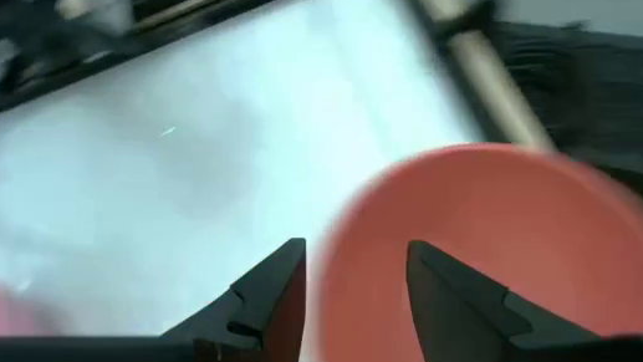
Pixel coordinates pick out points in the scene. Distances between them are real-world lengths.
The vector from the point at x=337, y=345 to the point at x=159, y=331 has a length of 22 centimetres.
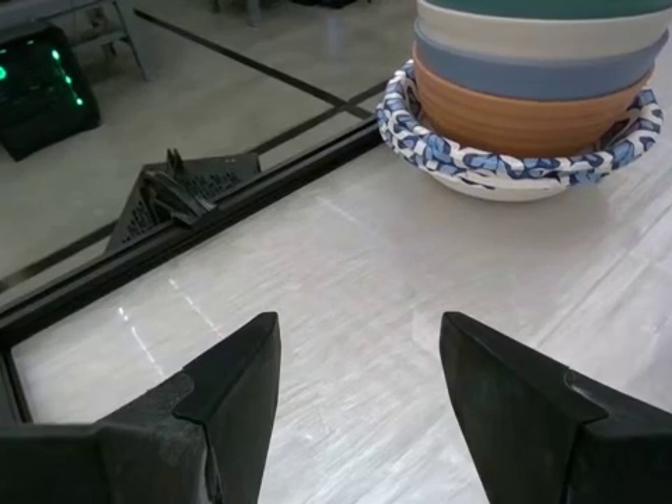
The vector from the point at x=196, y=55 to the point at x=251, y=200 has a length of 241 centimetres.
